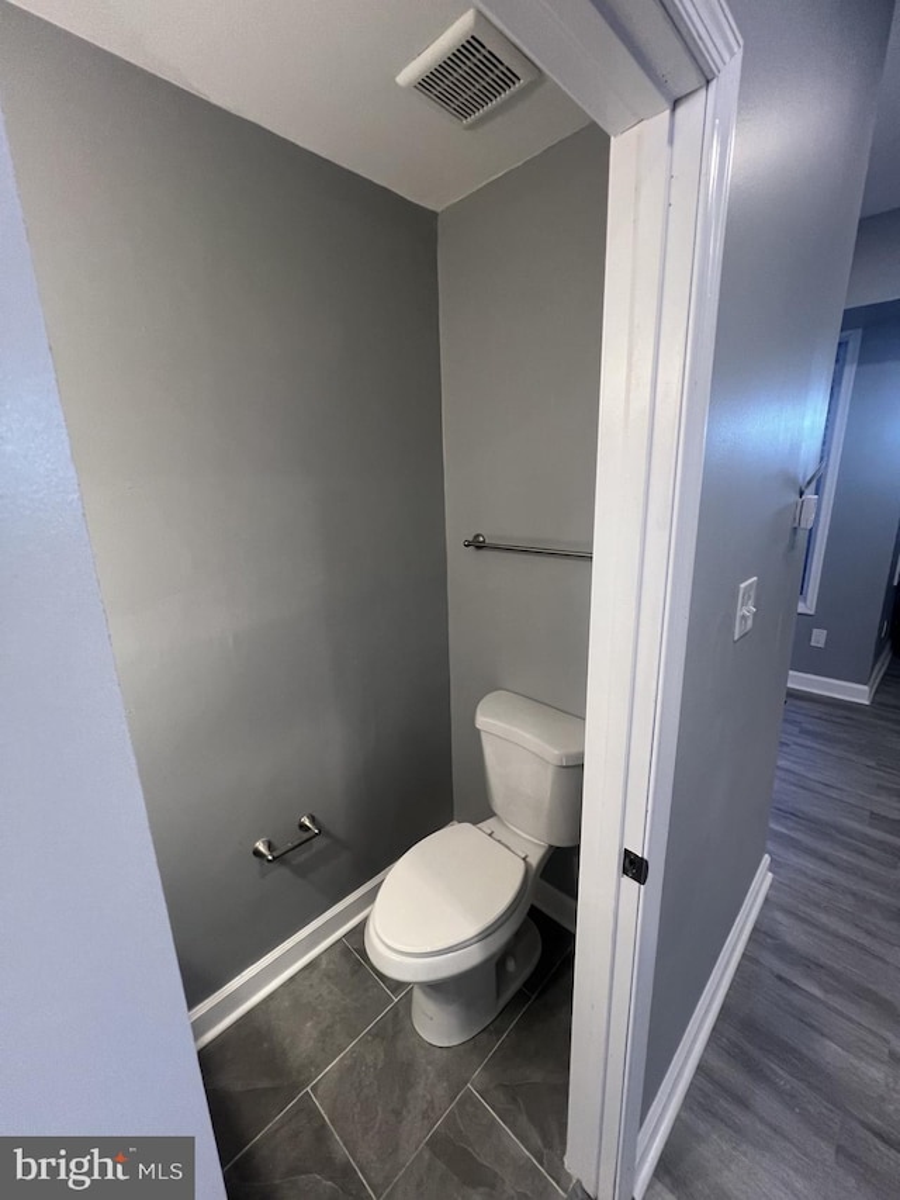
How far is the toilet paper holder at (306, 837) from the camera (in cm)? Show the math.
Endpoints: (254, 857), (318, 821)
Real size ~ 21.9 cm
Size in pixels = sqrt((318 - 254)**2 + (857 - 821)**2) = 73 px
Focal length ~ 490 px
Depth = focal length * real size / size in pixels = 490 * 21.9 / 73 = 147.0 cm
